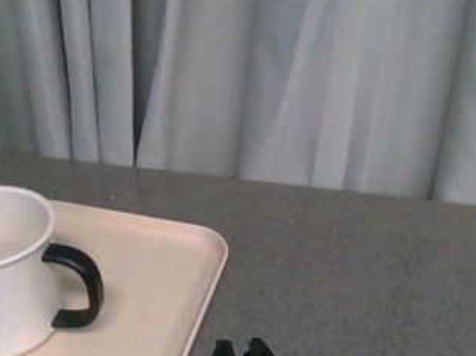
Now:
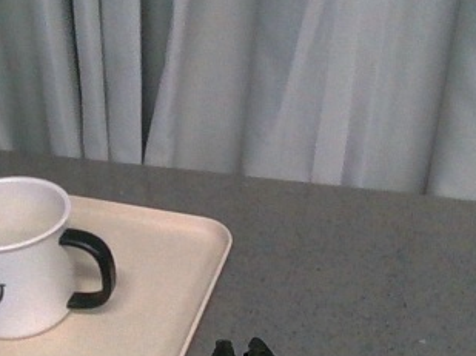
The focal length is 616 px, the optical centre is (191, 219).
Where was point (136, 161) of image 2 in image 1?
[127, 162]
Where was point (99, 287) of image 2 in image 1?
[86, 305]
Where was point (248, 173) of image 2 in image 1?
[245, 176]
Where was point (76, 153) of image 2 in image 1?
[64, 154]
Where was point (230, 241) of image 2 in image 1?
[226, 251]
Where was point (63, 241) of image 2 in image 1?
[47, 257]
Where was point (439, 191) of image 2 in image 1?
[446, 197]
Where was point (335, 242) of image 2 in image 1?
[336, 252]
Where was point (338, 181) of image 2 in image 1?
[339, 185]
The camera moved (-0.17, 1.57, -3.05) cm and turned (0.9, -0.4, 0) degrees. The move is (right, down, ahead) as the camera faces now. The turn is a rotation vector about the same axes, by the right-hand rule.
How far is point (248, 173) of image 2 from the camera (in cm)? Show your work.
Match in image 1: (245, 176)
Lens distortion: small
Without the rotation = (245, 176) rotated by (-0.9, 0.4, 0) degrees = (249, 186)
Shift in y = 186 - 173 = 13 px
Pixels from centre = 186 - 219 = -33 px
Depth = (focal length * move down - pixels from centre * move ahead) / shift = (616 * 1.57 - (-33) * (-3.05)) / 13 = (967.12 - 100.65) / 13 = 866.47 / 13 = 66.7 cm
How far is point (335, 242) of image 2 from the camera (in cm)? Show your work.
Match in image 1: (336, 252)
Lens distortion: small
Without the rotation = (336, 252) rotated by (-0.9, 0.4, 0) degrees = (341, 262)
Shift in y = 262 - 242 = 20 px
Pixels from centre = 262 - 219 = 43 px
Depth = (focal length * move down - pixels from centre * move ahead) / shift = (616 * 1.57 - 43 * (-3.05)) / 20 = (967.12 - (-131.15)) / 20 = 1098.27 / 20 = 54.9 cm
